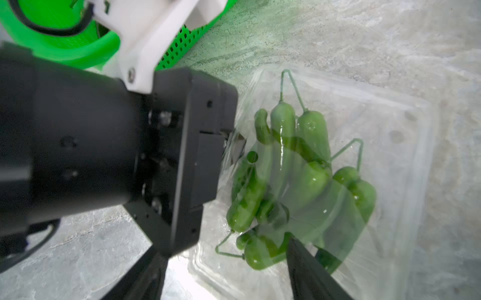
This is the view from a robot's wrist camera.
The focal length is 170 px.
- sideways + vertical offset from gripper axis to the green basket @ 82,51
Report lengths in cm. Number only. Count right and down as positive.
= [-11.3, -9.3]
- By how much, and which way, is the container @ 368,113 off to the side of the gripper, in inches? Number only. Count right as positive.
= +6.1
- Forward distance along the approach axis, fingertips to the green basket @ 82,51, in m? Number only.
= 0.082
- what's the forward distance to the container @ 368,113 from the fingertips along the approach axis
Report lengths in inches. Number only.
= 5.0
